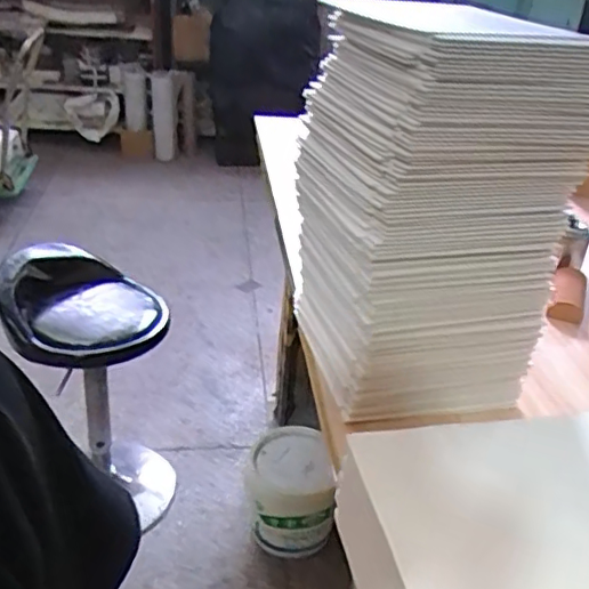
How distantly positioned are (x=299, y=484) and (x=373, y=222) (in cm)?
97.7

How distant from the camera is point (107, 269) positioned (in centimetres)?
163.4

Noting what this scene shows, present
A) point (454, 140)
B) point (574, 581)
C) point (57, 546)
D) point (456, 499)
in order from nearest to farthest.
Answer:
point (57, 546) → point (574, 581) → point (456, 499) → point (454, 140)

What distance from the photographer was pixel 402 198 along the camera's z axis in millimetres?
726

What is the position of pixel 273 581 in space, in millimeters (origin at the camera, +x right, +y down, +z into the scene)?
(-49, 675, 1569)

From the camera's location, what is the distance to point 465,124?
706 millimetres

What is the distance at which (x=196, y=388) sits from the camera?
85.68 inches

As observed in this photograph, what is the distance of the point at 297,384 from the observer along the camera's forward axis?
1.89m

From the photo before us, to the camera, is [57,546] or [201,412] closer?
[57,546]

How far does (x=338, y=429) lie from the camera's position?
90.4 cm

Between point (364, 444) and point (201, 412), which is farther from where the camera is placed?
point (201, 412)

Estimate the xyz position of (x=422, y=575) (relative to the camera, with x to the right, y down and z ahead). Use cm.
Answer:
(10.6, 23.2, 54.7)

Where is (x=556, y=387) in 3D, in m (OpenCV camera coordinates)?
(0.399, 0.142, 1.001)

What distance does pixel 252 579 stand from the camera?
157.0 centimetres

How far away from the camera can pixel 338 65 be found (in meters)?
0.89

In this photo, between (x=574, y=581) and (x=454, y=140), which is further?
(x=454, y=140)

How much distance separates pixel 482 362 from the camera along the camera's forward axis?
89.5 cm

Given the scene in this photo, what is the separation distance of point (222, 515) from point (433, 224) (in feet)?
3.93

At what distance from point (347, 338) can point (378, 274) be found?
14.9 cm

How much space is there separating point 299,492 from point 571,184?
103.7 cm

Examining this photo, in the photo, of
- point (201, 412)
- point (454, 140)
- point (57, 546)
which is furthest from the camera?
point (201, 412)

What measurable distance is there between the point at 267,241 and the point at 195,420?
110.7 centimetres

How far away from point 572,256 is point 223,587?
1070mm
